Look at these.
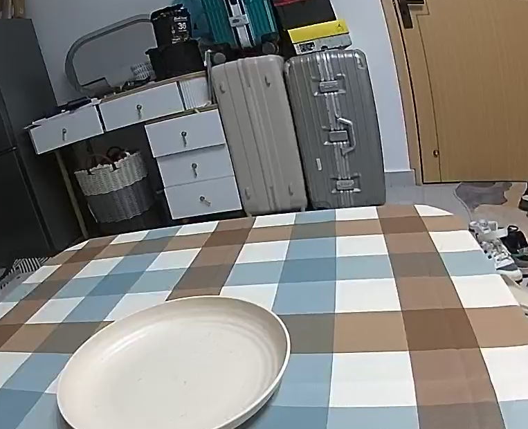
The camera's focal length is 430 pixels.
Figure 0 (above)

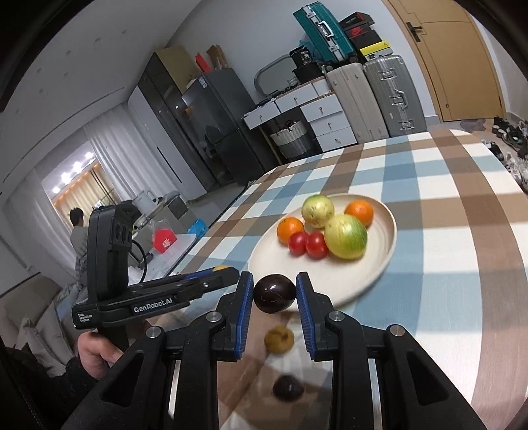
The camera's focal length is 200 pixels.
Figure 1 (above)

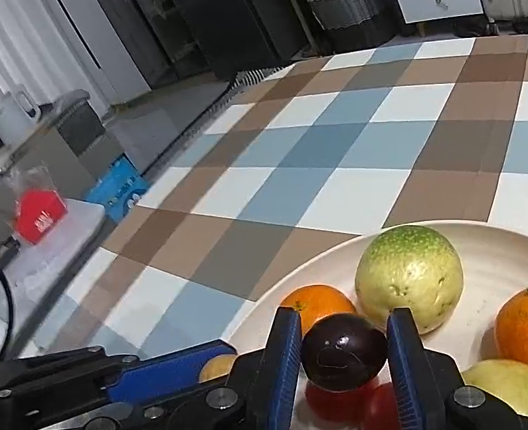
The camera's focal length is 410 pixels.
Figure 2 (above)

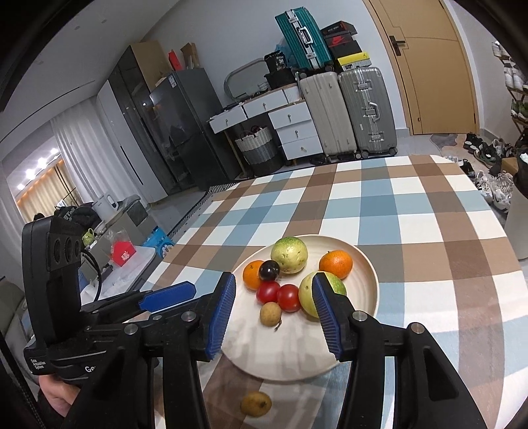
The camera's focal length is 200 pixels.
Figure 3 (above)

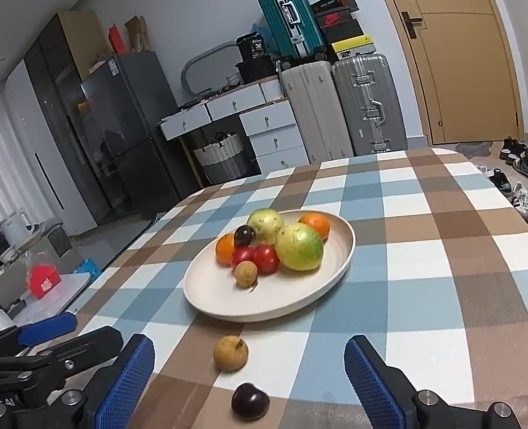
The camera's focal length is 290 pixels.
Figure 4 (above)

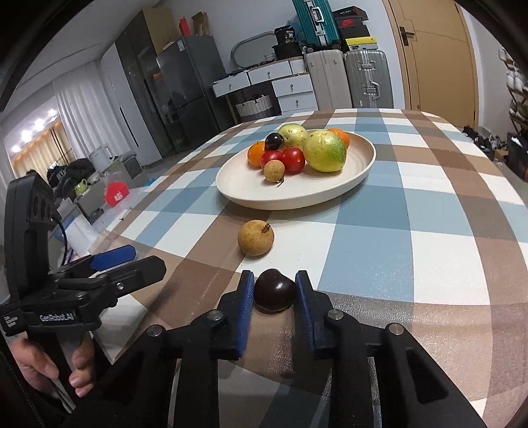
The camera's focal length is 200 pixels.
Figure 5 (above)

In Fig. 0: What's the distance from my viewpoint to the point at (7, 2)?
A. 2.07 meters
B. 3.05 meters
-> A.
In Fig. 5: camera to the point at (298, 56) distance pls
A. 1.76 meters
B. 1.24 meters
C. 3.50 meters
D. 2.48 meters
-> B.
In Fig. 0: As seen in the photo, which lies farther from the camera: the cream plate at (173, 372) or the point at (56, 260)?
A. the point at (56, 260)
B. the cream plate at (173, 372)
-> A.
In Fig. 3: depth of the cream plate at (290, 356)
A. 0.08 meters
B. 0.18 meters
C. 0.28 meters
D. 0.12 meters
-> B.
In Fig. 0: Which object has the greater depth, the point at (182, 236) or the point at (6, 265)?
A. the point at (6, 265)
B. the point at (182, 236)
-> A.
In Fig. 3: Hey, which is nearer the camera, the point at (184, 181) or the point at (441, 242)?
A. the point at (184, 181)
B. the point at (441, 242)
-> B.
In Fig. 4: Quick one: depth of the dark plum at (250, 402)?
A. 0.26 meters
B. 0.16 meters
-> B.
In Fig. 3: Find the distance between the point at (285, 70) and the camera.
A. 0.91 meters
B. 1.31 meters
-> B.
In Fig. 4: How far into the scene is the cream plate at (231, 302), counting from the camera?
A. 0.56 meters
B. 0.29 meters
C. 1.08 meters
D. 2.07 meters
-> B.
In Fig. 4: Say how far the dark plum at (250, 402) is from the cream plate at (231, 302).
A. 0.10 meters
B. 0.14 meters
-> B.
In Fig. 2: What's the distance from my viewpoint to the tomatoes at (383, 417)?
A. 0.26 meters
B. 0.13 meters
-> B.
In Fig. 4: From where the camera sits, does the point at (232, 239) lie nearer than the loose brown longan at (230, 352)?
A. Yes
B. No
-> B.
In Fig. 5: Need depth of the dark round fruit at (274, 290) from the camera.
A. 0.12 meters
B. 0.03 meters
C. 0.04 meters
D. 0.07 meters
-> A.
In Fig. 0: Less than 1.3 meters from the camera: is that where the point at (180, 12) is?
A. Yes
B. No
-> B.
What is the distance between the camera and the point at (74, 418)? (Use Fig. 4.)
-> 0.05 meters
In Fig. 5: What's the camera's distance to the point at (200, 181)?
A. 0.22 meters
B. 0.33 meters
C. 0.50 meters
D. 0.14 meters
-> B.
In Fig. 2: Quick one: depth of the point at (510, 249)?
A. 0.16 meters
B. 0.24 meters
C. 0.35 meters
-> A.
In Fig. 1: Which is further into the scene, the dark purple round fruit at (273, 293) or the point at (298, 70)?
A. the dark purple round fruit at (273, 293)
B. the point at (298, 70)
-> B.
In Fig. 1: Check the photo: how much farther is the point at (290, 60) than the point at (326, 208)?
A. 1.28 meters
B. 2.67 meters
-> A.
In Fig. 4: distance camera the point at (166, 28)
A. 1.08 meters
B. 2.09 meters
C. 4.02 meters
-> B.
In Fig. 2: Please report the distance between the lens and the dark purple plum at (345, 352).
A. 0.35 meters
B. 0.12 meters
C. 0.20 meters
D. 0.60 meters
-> B.
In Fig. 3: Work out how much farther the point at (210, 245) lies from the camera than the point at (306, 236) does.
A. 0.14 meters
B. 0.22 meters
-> A.
